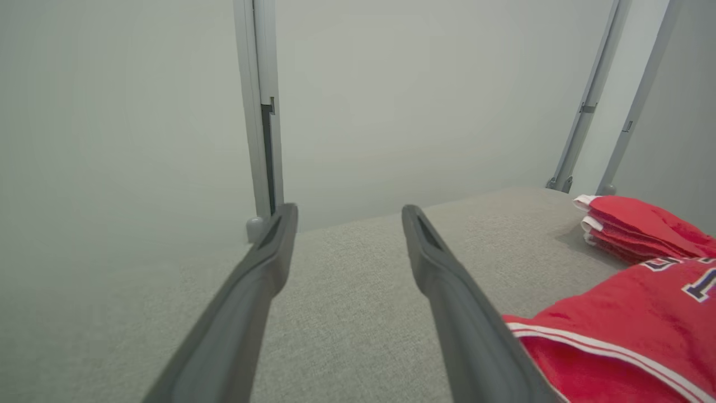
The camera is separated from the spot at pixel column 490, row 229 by 0.380m.
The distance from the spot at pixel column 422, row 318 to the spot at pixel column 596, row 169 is 1.126m.
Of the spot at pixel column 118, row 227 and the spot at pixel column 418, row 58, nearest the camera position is the spot at pixel column 118, row 227.
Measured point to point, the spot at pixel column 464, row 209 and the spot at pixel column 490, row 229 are 0.071m apart.
